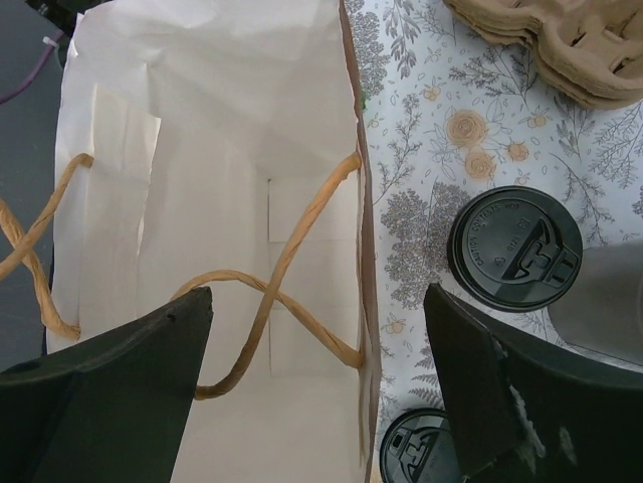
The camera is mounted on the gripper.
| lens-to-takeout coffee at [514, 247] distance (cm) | 27.1 |
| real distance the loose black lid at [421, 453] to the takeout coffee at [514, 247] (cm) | 20.9 |
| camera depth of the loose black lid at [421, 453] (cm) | 35.4 |
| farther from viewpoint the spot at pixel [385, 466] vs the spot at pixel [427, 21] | spot at pixel [427, 21] |
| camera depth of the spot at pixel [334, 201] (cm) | 41.4 |
